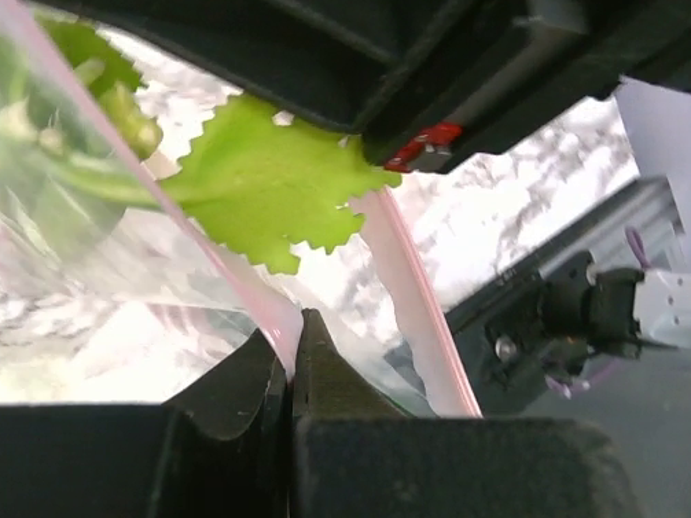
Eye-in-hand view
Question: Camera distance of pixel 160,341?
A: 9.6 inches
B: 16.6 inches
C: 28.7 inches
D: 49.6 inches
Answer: B

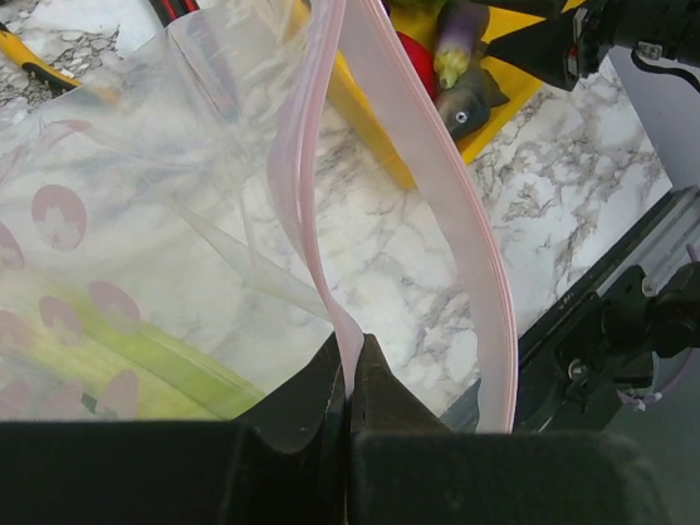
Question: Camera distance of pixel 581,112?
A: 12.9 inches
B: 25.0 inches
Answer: B

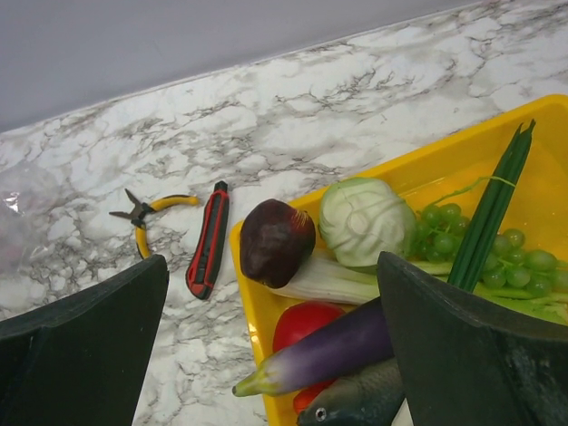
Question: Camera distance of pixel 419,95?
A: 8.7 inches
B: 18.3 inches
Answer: B

